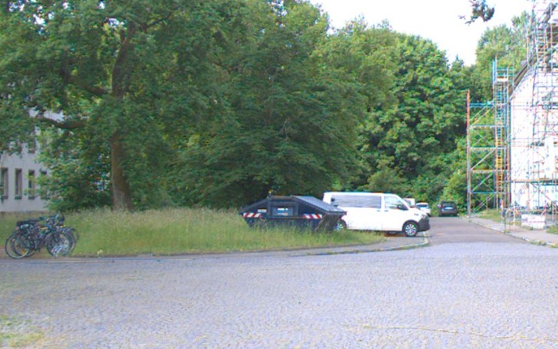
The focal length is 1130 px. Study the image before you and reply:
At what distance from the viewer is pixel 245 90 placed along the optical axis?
68.8 m

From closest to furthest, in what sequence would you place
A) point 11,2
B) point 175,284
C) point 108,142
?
point 175,284, point 11,2, point 108,142

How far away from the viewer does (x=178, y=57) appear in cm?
5973

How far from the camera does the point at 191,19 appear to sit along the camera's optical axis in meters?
55.0

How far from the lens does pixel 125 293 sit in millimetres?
20288

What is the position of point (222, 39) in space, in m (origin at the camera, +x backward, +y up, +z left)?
(-57.40, 6.37, 2.76)

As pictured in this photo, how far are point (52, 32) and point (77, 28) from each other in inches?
49.3

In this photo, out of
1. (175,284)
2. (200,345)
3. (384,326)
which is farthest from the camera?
(175,284)

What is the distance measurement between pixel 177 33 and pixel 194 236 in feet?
65.1

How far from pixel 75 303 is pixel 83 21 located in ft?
113

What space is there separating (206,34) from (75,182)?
1442 cm

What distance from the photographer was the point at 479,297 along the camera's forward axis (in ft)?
57.8

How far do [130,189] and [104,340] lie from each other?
44.6 meters

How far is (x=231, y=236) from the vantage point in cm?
3762

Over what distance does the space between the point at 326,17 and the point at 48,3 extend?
1081 inches

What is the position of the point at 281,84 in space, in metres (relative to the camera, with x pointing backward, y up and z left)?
(-75.71, 5.66, -0.19)

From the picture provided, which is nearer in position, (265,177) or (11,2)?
(11,2)

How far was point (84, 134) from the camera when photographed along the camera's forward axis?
60.7m

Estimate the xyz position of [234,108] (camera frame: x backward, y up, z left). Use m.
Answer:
(-70.33, 3.84, 2.68)

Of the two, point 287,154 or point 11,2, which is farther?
point 287,154

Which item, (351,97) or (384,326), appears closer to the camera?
(384,326)

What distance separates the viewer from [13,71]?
55.5 metres

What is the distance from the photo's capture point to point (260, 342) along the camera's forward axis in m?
12.4
